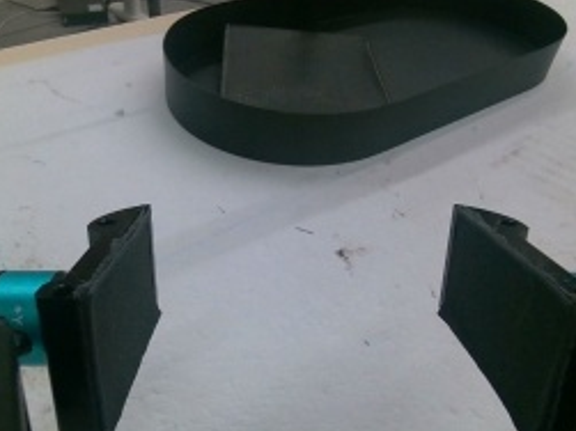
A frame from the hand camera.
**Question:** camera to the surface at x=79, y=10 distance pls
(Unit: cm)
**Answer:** 194.1 cm

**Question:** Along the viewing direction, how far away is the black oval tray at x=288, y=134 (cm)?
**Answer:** 24.4 cm

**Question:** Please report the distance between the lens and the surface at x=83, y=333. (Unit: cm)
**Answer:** 7.3 cm

